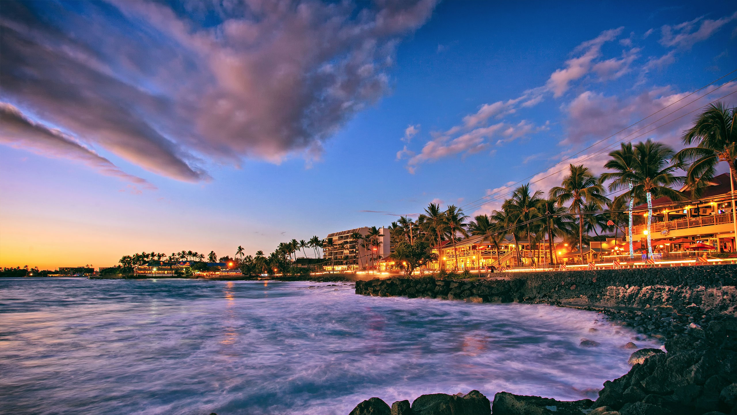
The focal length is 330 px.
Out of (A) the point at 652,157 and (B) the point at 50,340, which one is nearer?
(B) the point at 50,340

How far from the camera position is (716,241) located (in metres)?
30.5

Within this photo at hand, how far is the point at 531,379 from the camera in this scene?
9.16 m

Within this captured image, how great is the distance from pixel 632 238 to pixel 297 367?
43581mm

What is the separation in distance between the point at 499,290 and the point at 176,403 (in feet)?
90.5

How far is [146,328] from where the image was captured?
1877cm

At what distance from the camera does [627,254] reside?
39688 millimetres

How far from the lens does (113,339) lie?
1577 cm

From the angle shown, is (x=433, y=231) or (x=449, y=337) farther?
(x=433, y=231)

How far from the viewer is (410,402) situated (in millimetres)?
7711

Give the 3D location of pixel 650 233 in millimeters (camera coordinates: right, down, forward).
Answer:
(26974, 2492, 31781)

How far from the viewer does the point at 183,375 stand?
33.1 ft

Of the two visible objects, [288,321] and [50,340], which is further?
[288,321]

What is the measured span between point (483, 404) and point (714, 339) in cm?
859

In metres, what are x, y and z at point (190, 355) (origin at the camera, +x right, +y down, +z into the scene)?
(-6.80, 5.64, 12.70)

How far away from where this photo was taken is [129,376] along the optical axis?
10.1 metres

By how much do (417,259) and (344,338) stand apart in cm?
3872

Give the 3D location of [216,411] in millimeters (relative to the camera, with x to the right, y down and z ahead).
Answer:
(-3423, 4594, 7504)

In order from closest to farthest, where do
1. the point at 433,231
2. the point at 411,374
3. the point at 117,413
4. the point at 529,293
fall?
the point at 117,413 → the point at 411,374 → the point at 529,293 → the point at 433,231

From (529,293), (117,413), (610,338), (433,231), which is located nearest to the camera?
(117,413)

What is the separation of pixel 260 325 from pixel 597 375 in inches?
669

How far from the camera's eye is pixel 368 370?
10.5 metres

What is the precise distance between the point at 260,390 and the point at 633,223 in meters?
66.4
